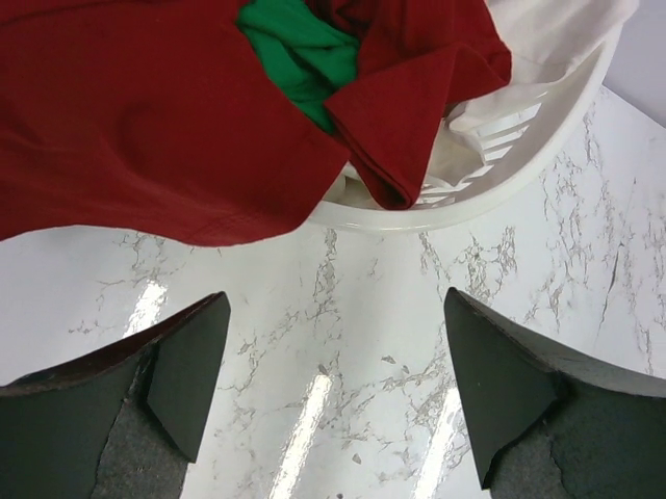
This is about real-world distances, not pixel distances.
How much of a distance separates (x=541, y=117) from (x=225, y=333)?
0.245m

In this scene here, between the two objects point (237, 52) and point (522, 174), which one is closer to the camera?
point (237, 52)

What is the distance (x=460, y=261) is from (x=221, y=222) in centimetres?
26.4

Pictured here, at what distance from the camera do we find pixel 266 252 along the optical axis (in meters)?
0.351

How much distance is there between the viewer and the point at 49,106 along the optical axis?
162 millimetres

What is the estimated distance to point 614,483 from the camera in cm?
6.2

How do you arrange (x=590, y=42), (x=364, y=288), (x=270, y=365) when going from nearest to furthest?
(x=590, y=42) < (x=270, y=365) < (x=364, y=288)

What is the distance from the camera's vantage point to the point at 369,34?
0.245 metres

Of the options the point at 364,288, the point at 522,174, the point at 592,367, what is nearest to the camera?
the point at 592,367

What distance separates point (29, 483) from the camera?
58 mm

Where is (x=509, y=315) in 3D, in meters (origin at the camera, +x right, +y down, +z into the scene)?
(0.178, 0.067, 0.424)

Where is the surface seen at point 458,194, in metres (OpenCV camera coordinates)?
(0.071, -0.033, 0.241)

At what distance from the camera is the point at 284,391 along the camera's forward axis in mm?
347

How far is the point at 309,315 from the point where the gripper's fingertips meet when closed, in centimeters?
21.4

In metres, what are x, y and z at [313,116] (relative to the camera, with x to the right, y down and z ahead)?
(-0.015, -0.078, 0.236)

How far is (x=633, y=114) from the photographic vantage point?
1.644 feet

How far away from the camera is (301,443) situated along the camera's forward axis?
13.72 inches

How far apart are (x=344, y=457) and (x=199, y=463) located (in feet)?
0.405

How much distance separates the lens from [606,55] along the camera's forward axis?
26.6 cm

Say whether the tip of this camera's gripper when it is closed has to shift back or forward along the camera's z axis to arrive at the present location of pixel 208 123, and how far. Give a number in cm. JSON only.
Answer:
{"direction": "forward", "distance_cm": 3.6}

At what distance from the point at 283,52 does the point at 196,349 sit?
0.601 feet

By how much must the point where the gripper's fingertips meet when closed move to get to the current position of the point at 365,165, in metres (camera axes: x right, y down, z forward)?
(0.017, -0.067, 0.083)

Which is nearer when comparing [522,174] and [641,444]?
[641,444]

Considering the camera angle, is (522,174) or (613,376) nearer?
(613,376)

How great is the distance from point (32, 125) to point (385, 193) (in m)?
0.169

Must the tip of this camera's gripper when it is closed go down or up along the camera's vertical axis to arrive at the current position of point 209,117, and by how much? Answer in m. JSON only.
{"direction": "up", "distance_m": 0.079}

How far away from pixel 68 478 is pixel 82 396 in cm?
1.4
